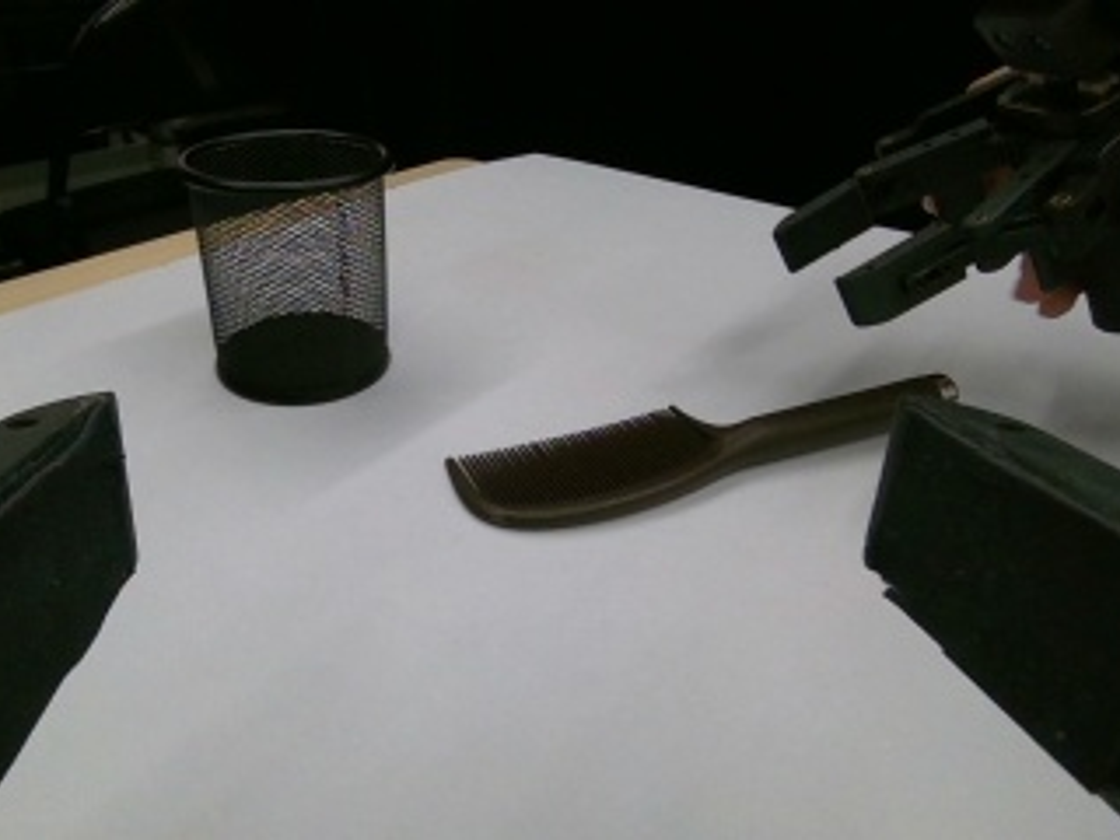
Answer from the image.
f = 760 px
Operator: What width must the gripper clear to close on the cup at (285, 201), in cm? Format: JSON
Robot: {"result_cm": 7.4}
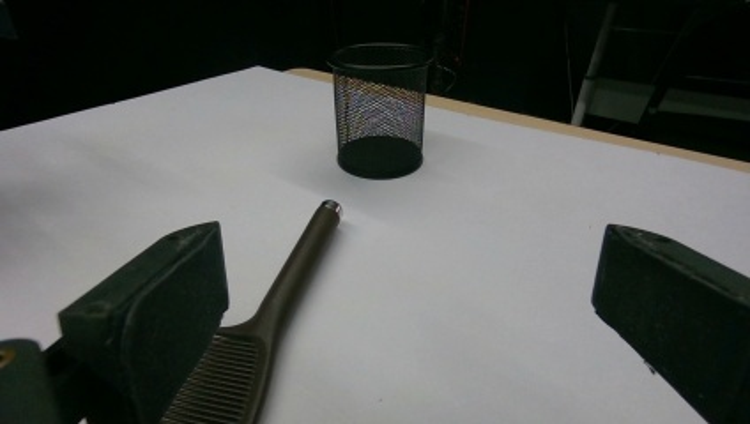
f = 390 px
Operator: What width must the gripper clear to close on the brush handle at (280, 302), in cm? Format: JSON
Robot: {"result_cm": 1.7}
